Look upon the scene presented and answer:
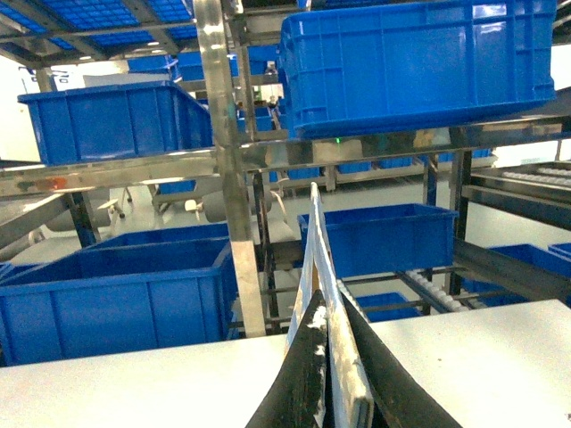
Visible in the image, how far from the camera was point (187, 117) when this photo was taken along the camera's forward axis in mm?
904

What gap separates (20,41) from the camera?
1016 millimetres

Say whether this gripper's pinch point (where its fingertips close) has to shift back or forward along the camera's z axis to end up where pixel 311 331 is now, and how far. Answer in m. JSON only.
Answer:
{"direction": "back", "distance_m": 0.022}

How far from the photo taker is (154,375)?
0.59 meters

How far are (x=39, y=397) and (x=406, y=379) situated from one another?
2.350ft

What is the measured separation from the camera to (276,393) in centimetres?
6.5

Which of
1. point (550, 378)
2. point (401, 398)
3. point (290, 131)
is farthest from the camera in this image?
point (290, 131)

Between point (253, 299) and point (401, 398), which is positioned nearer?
point (401, 398)

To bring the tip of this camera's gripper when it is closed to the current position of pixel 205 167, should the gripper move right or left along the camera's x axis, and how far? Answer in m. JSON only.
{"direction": "left", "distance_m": 0.148}

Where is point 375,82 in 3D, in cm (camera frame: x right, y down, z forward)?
(12.2, -21.0, 54.3)

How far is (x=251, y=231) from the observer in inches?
23.98

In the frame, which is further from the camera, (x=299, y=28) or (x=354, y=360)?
(x=299, y=28)

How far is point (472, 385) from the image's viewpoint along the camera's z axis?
51.9 cm

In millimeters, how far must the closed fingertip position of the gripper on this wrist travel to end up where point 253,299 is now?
556

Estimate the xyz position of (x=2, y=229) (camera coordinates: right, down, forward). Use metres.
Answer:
(-0.778, 0.022, 0.953)

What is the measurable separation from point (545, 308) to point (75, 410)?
2.691ft

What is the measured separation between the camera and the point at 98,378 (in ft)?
1.97

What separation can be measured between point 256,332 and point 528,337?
465 millimetres

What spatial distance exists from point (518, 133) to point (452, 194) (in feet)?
2.64

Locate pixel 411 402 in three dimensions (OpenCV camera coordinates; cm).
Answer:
(2.0, 3.2, 6.2)

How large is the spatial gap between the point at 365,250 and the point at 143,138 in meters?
0.68

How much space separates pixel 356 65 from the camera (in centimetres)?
53.8

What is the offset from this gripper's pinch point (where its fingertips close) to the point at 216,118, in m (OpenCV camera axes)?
(-0.126, -0.179, 0.442)

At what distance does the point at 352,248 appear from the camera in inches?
42.47

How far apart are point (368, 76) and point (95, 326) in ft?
2.24

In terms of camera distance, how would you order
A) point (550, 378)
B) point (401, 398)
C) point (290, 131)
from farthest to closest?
point (290, 131)
point (550, 378)
point (401, 398)

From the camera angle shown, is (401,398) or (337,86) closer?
(401,398)
